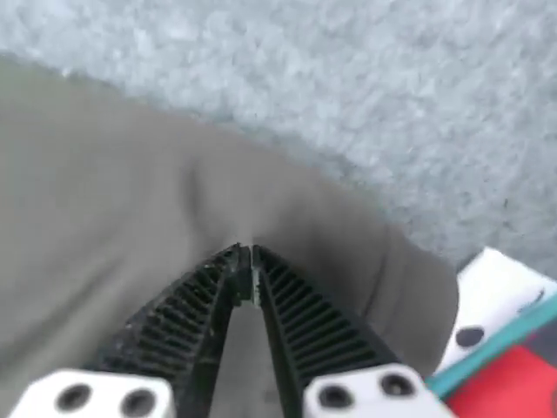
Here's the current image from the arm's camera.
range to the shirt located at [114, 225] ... 13.0 centimeters
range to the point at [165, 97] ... 12.2 centimeters
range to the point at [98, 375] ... 7.6 centimeters
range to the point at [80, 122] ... 12.0 centimeters
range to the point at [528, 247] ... 14.1 centimeters
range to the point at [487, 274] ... 13.2 centimeters
